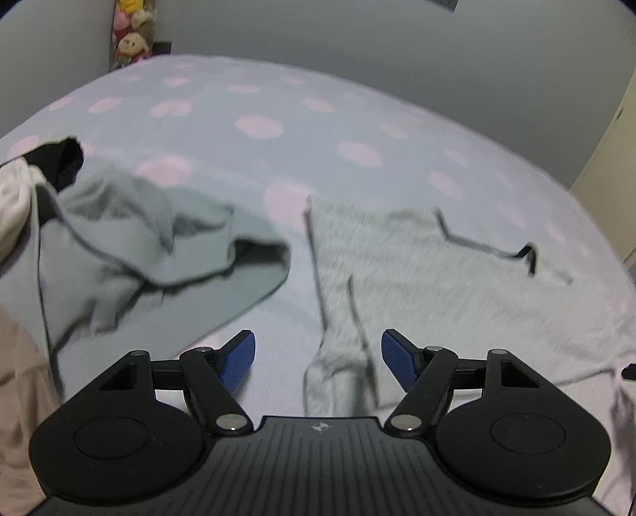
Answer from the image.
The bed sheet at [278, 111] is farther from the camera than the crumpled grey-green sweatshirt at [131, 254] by 10.3in.
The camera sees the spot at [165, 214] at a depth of 7.2in.
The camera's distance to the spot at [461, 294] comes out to 9.8in.
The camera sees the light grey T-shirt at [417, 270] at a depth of 9.9in.
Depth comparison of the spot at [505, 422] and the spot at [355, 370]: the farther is the spot at [355, 370].
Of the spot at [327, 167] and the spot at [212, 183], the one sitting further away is the spot at [327, 167].
